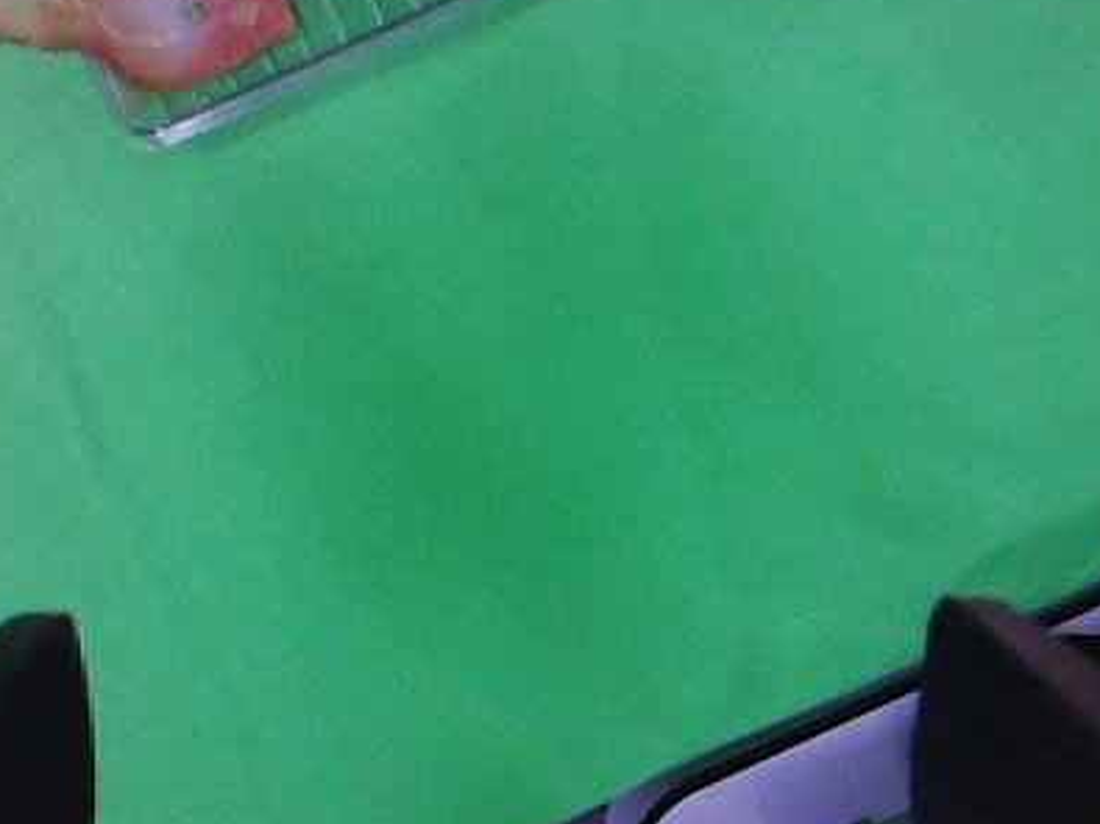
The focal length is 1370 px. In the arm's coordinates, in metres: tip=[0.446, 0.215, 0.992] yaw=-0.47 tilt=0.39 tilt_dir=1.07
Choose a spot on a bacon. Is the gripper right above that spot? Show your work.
Bacon: at (174, 12)
Spot straight below the gripper: (467, 481)
Offset right in the picture ≈ -0.082 m
Offset up in the picture ≈ 0.126 m
Picture right, in the arm's axes = (cos(yaw), sin(yaw)) = (cos(-0.47), sin(-0.47)) = (0.892, -0.453)
Picture up, in the arm's axes = (-sin(yaw), cos(yaw)) = (0.453, 0.892)
Move = offset right × picture right + offset up × picture up = -0.082 × (0.892, -0.453) + 0.126 × (0.453, 0.892) = (-0.016, 0.150) m
New position = tip + move = (0.446, 0.215) + (-0.016, 0.150) = (0.430, 0.365) m
Length of the move = √((-0.016)² + 0.150²) = 0.151 m
Lined up (within 0.02 m)? 0.151 ≥ 0.02, so no
